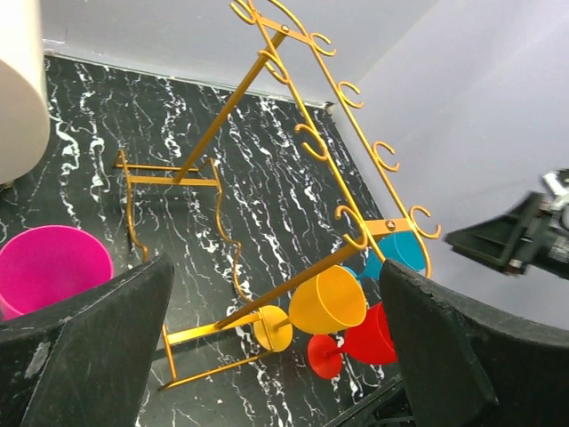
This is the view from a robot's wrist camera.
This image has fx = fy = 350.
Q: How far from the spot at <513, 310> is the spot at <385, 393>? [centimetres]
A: approximately 35.6cm
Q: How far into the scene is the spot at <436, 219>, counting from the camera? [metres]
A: approximately 0.857m
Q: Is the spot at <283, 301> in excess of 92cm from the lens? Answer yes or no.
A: no
